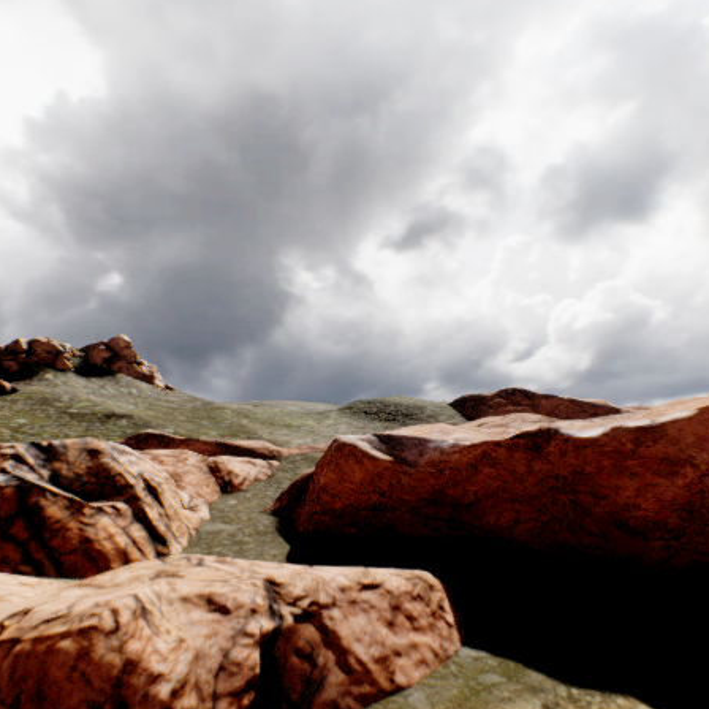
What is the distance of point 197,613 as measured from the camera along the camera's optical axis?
13413mm

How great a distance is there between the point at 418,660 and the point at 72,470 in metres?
18.0

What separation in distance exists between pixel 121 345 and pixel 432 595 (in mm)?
73165

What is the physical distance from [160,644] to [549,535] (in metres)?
19.7

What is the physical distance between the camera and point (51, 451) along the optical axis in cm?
2423

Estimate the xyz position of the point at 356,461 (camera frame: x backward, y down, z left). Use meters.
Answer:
(-26.94, 5.89, -0.15)

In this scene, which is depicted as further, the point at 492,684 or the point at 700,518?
the point at 700,518

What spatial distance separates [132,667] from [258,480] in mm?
27812

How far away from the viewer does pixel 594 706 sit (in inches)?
556

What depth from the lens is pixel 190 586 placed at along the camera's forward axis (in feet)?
47.1

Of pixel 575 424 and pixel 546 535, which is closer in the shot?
pixel 546 535

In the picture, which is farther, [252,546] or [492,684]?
[252,546]

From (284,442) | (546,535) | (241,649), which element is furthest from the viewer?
(284,442)

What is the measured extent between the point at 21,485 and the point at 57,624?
10.9 metres

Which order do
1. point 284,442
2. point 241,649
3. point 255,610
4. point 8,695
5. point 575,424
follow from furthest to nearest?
1. point 284,442
2. point 575,424
3. point 255,610
4. point 241,649
5. point 8,695

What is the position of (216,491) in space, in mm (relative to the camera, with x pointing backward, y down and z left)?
(-35322, 9830, 9732)

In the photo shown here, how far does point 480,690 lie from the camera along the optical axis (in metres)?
14.8

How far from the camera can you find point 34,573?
19.1m

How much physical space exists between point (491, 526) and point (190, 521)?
16.9 metres

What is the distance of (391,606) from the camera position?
56.5ft

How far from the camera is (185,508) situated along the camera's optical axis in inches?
1246

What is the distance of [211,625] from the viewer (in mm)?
13041

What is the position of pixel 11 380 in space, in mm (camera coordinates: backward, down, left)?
(-65705, 3728, 43873)
